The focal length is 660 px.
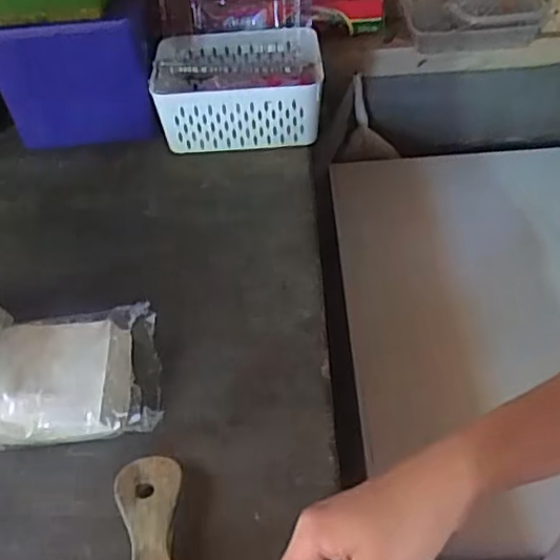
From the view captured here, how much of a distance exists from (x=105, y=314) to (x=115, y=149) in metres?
0.32

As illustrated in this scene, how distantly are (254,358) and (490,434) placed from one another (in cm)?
24.4

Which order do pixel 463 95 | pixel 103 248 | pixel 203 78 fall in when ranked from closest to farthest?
pixel 103 248 < pixel 203 78 < pixel 463 95

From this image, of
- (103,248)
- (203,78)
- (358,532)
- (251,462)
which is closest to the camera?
(358,532)

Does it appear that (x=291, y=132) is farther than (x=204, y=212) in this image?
Yes

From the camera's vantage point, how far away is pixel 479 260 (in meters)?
0.99

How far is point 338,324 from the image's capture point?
0.81 meters

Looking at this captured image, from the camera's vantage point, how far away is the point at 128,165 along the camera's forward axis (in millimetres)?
813

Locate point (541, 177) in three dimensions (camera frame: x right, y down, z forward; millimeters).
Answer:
(376, -149, 946)

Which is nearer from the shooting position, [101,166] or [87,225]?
[87,225]

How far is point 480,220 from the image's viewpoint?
3.184ft

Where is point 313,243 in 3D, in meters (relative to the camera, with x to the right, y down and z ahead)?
(0.035, -0.039, 0.685)

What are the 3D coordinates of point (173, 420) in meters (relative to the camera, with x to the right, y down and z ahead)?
(-0.087, 0.114, 0.558)

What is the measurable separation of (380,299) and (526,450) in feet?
1.97

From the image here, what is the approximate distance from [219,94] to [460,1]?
341mm

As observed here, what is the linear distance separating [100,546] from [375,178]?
2.025 feet

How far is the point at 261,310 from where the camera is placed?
0.64 meters

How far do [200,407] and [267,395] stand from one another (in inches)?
2.26

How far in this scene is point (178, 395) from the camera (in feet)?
1.89

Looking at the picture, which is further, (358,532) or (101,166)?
(101,166)

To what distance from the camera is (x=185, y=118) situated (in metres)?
0.77

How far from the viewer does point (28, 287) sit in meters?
0.65

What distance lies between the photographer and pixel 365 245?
0.98 meters
